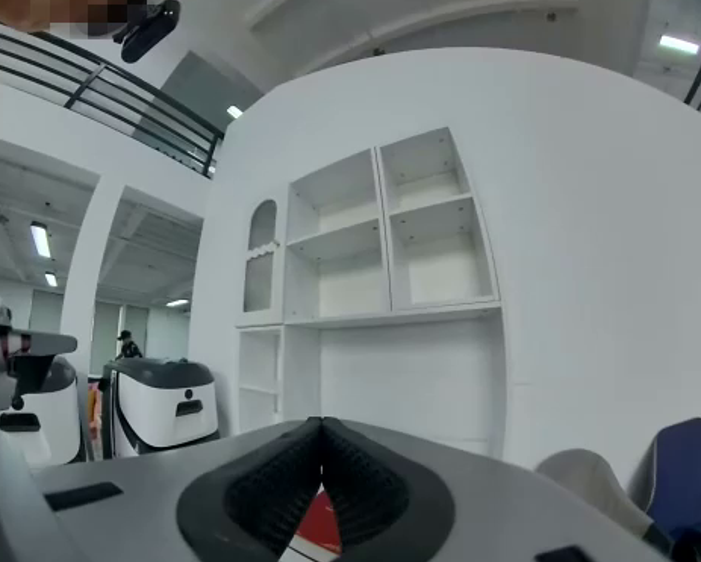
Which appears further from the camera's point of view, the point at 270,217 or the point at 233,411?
the point at 233,411

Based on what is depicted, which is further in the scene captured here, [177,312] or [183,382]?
[177,312]

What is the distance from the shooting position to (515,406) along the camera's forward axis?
24.86 inches

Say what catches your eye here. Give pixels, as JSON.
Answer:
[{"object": "red book", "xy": [318, 524]}]

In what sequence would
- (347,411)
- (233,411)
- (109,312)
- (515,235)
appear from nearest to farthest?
(515,235) < (347,411) < (233,411) < (109,312)

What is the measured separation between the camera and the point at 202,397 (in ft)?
3.283

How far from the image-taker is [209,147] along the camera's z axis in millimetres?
2273

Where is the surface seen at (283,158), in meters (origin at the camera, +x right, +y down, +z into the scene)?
(-0.456, -0.891, 1.509)

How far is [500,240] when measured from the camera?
799 mm

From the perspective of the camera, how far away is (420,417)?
0.753 m

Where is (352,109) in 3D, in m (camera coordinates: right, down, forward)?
(0.036, -1.112, 1.325)

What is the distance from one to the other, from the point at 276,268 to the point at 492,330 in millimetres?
827

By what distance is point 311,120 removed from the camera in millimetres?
1495

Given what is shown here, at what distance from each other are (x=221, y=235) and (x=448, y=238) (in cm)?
162.9

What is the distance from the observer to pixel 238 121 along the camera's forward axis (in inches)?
88.46

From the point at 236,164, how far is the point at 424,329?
6.940 ft

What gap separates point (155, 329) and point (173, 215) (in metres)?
5.394

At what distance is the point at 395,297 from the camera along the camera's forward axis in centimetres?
66.9
